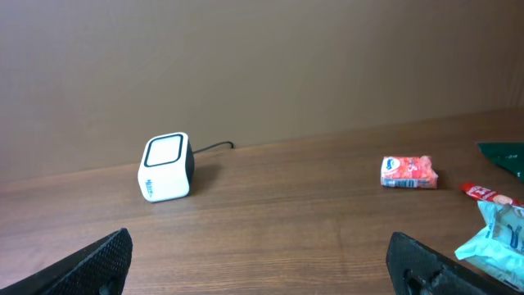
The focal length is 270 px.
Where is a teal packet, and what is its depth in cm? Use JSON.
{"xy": [499, 233], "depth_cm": 27.1}
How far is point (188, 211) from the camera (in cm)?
45.0
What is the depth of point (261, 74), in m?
0.573
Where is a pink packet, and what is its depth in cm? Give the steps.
Pixel: (408, 171)
Edges: (409, 156), (409, 188)
Size in the image = 188 − 156 = 32 px
True size ≈ 4.9 cm
Depth = focal length × true size / size in the image = 270 × 4.9 / 32 = 41.3 cm
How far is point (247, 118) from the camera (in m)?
0.618
